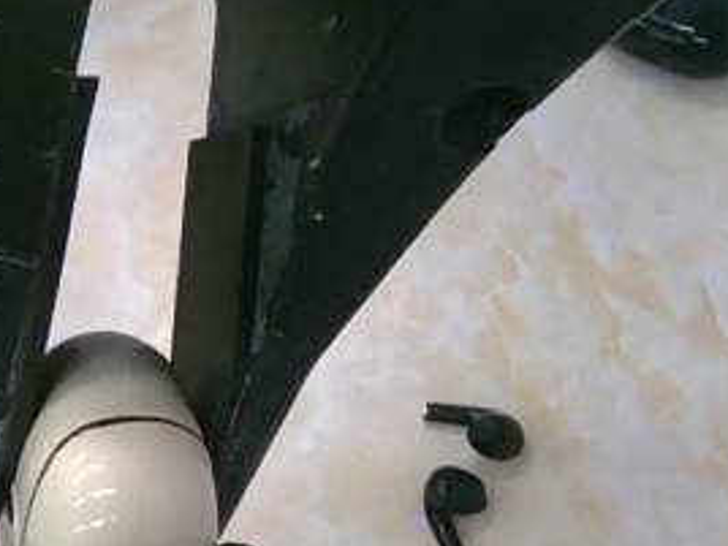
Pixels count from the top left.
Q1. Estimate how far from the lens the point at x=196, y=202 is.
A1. About 16 centimetres from the camera.

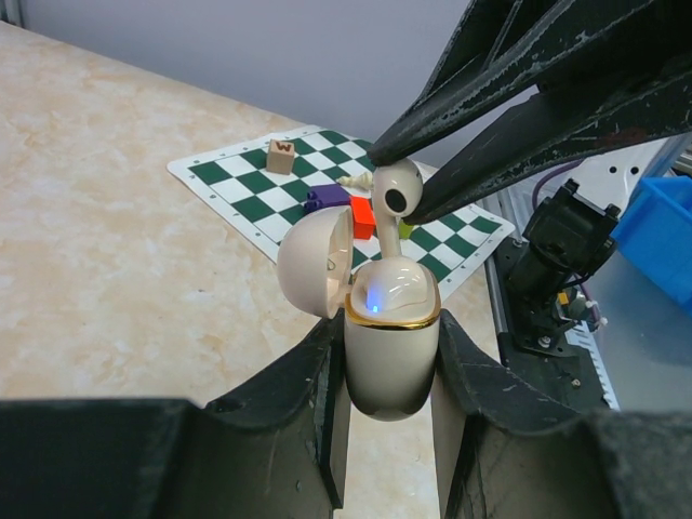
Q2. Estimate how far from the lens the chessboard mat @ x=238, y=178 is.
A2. About 57 centimetres from the camera.

